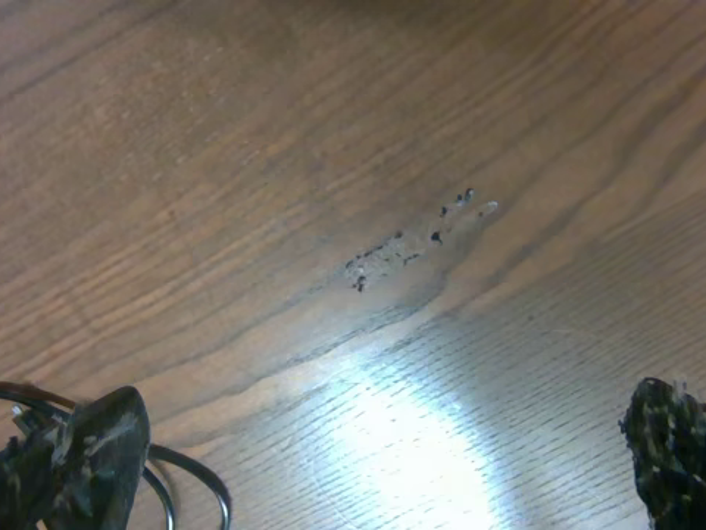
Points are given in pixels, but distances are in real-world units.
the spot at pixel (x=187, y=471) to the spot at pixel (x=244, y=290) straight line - 10.8cm.
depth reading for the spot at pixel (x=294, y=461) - 25.9cm.
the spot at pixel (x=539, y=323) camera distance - 23.7cm.
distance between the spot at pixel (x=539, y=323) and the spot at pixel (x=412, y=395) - 7.5cm.
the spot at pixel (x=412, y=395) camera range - 24.8cm.
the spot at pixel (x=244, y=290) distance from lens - 24.0cm.
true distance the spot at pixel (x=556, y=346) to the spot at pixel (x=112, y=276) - 22.6cm.
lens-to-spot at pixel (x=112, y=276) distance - 24.2cm.
